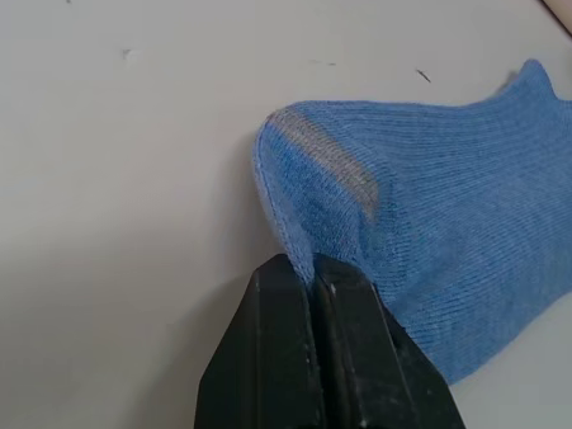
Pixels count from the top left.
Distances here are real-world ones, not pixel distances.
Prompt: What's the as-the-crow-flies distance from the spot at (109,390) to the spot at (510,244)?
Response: roughly 10.8 cm

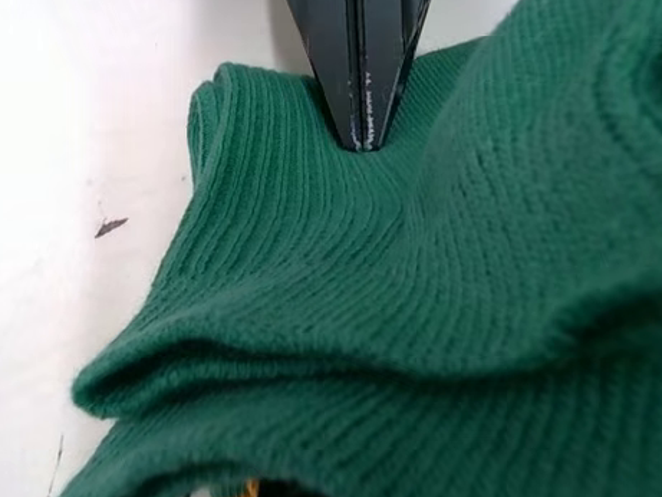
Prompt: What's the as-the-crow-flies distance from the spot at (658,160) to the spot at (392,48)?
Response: roughly 5.8 cm

